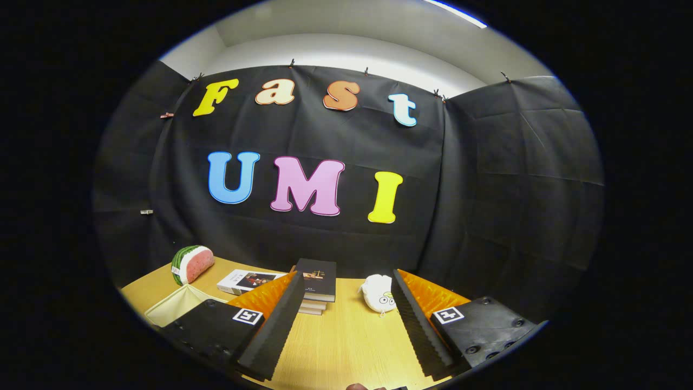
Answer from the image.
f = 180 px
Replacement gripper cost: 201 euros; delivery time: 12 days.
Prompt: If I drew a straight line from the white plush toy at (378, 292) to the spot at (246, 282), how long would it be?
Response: 495 millimetres

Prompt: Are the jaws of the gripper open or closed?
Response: The jaws of the gripper are open.

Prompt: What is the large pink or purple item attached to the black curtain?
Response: The letter M.

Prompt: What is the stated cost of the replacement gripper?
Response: The replacement gripper costs 201 euros.

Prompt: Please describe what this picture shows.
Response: The picture shows a fisheye view of a gripper over a wooden table holding books, a watermelon-like item and a white plush toy, with colourful letters reading "Fast UMI" on a black curtain behind.

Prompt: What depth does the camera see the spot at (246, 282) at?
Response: 525 millimetres

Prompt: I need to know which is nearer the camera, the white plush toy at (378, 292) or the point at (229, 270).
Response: the white plush toy at (378, 292)

